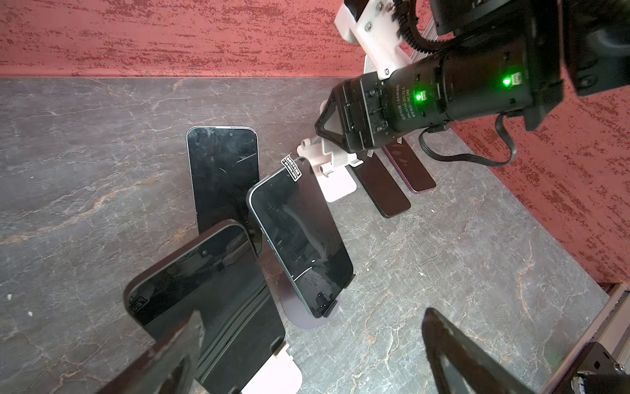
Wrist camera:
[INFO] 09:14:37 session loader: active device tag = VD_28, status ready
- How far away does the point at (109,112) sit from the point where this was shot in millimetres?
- 382 mm
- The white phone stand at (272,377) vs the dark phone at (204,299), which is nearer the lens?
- the dark phone
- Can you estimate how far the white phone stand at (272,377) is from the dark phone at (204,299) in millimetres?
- 159 mm
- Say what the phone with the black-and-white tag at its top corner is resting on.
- It is resting on a stand.
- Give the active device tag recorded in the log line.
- The active device tag is VD_28.
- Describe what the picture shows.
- Several dark-screened phones, some propped on stands and others lying flat, are on a grey marbled surface beside a reddish textured wall, with a black robotic arm with green lights reaching in from the upper right.
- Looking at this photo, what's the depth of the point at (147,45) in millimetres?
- 439 mm
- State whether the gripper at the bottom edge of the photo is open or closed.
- The gripper is open.
